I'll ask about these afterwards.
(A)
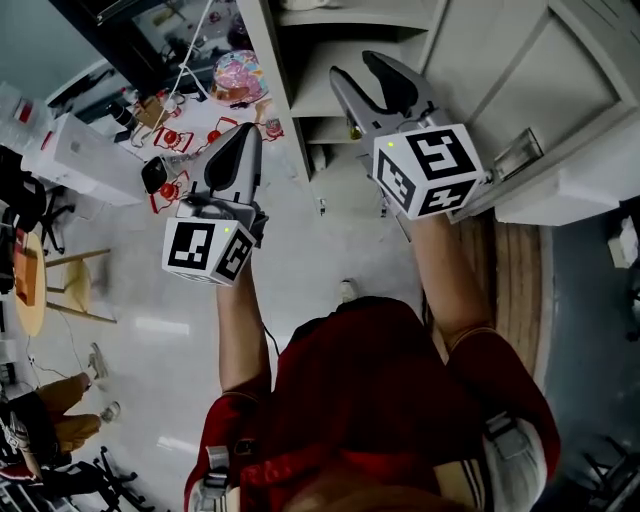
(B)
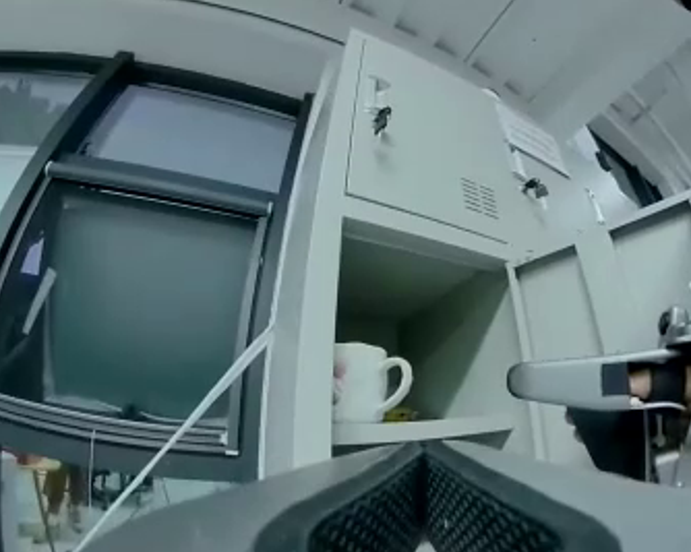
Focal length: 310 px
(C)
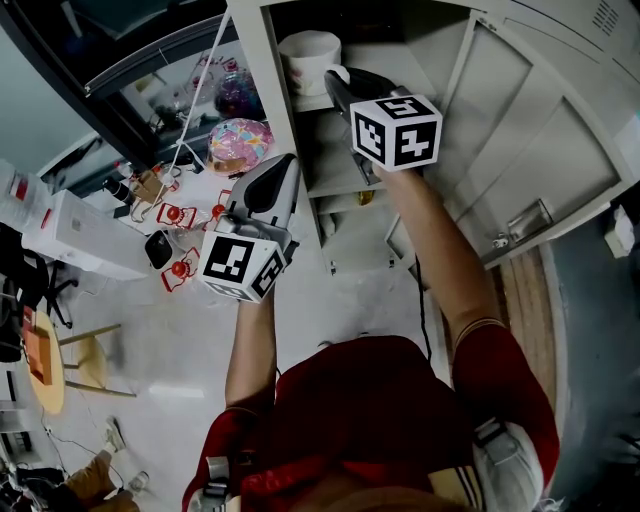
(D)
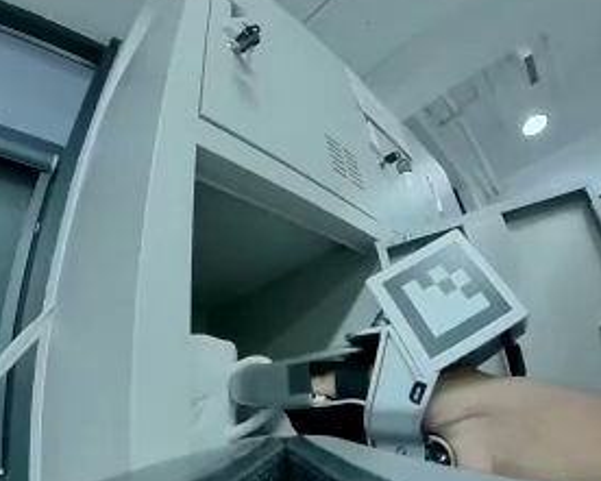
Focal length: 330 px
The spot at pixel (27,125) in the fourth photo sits 36.2 in from the camera.
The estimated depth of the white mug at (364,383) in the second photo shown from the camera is 13.1 in.
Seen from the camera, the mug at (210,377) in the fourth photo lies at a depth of 8.5 in.
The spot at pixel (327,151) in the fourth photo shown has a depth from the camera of 15.4 in.
